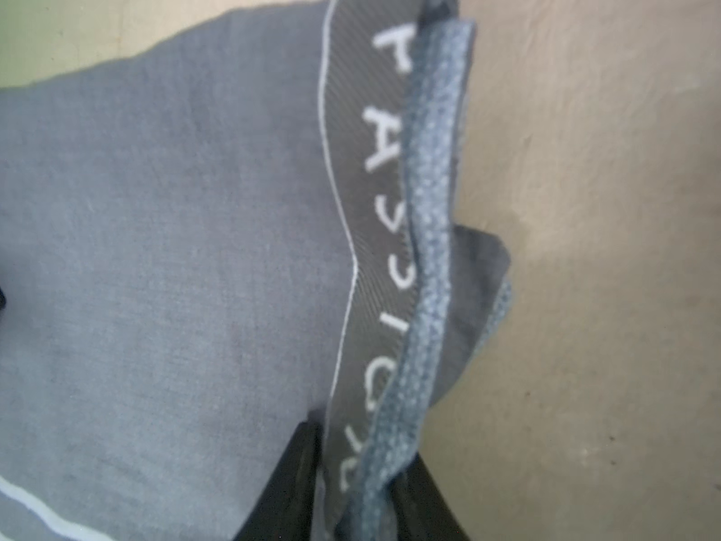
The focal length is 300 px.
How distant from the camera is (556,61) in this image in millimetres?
86

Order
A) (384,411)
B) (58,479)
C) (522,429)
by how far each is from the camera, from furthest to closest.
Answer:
(58,479)
(522,429)
(384,411)

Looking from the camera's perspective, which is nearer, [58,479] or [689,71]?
[689,71]

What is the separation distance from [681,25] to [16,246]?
22.1 cm

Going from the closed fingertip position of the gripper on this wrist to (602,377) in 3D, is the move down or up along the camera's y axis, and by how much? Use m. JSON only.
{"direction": "up", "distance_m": 0.023}

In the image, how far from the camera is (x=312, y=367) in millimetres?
99

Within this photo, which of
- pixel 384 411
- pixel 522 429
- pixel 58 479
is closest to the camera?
pixel 384 411

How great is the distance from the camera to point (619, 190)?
0.083 meters

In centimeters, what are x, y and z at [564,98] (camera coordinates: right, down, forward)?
(5.6, -4.4, 8.6)

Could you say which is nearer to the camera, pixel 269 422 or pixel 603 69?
pixel 603 69

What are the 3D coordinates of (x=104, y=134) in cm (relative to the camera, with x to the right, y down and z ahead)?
(-9.0, -4.4, 10.2)

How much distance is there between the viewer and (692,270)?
80mm

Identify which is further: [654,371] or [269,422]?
[269,422]

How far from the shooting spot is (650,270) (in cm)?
8.2

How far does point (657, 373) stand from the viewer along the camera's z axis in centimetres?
8.3

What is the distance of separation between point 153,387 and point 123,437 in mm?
24

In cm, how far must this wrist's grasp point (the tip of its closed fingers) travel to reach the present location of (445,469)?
3.2

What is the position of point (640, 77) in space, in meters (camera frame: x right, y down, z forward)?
(0.072, -0.046, 0.081)

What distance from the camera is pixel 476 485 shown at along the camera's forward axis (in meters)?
0.097

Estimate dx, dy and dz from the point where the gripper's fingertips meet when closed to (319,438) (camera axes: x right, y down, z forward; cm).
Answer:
(-0.9, -0.2, -0.3)

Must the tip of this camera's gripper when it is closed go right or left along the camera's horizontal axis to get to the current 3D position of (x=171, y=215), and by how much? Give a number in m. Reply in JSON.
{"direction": "left", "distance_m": 0.056}

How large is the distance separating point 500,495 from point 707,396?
58 millimetres

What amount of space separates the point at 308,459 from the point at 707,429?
0.333ft

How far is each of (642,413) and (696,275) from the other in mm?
36

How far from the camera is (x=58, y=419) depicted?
11.3 cm

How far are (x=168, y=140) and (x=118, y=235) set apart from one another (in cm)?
3.5

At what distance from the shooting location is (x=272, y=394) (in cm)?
10.2
